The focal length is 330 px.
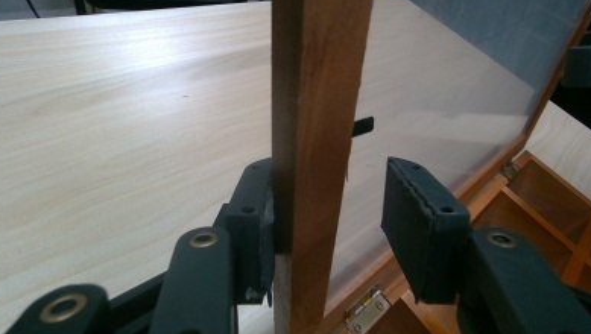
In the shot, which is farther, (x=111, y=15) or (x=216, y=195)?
(x=111, y=15)

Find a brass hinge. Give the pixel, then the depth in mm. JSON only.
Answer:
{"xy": [369, 305], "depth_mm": 159}

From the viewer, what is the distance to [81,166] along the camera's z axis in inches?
8.34

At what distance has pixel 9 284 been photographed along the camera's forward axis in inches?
6.43

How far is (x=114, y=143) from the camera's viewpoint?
22.9 centimetres

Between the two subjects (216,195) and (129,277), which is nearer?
(129,277)

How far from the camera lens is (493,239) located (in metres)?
0.065

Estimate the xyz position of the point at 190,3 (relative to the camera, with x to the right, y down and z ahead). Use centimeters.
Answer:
(-27.5, -42.8, 86.0)

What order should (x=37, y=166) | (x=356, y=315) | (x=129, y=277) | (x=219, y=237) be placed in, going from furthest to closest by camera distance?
1. (x=37, y=166)
2. (x=129, y=277)
3. (x=356, y=315)
4. (x=219, y=237)

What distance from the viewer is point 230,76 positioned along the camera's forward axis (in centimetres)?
30.7

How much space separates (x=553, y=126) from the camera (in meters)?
0.425

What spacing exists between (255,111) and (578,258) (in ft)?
0.874

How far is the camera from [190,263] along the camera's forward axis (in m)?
0.061

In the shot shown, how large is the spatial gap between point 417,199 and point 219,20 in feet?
1.159

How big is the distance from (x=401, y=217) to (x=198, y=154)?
0.189 meters

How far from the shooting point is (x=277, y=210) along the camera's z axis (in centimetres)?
7.9

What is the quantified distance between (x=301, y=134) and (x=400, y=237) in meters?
0.042

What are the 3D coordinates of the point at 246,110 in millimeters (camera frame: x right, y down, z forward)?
(-42, -49, 286)
